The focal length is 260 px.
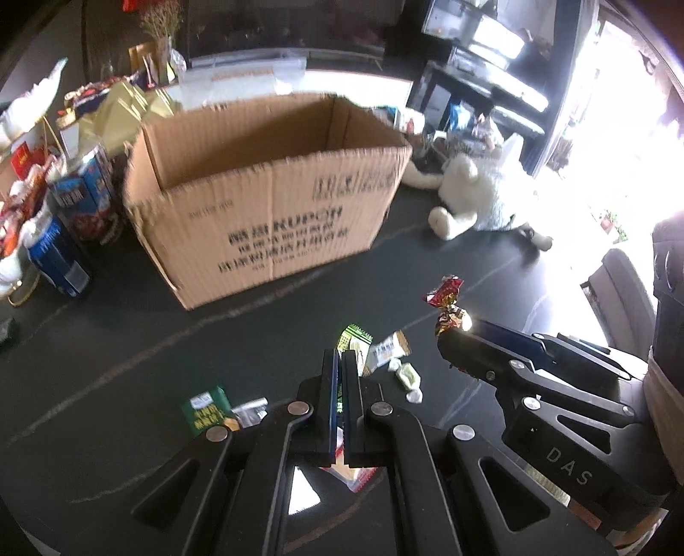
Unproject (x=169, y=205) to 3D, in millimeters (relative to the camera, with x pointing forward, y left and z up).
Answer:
(136, 108, 55)

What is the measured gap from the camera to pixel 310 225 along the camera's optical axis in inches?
8.98

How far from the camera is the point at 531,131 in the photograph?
4.221 feet

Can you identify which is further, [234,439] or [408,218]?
[408,218]

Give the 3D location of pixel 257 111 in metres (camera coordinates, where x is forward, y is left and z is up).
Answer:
(0.232, 0.090, 0.199)

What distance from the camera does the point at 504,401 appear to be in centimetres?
8.3

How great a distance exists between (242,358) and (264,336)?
3.2cm

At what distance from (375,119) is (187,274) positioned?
235mm

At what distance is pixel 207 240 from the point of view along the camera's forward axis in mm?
181

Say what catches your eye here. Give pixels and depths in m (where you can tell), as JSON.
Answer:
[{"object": "cardboard box", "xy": [274, 214], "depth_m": 0.195}, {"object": "window", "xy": [633, 107]}]

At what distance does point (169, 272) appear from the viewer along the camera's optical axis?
7.30 inches

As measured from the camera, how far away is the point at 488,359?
106 millimetres

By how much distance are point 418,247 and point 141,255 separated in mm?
376

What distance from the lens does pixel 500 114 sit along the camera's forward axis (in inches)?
45.10

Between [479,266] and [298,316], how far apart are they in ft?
0.91

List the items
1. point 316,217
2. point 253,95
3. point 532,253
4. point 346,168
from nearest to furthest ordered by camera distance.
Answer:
1. point 346,168
2. point 316,217
3. point 253,95
4. point 532,253

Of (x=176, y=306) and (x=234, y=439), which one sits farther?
(x=176, y=306)

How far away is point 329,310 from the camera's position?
279 millimetres
